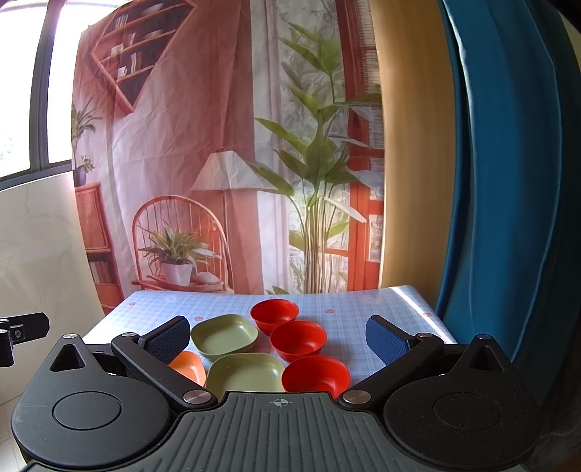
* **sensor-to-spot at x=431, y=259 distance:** 0.872 metres
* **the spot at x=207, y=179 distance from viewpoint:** 0.860 metres
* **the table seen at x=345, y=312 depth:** 0.719 metres
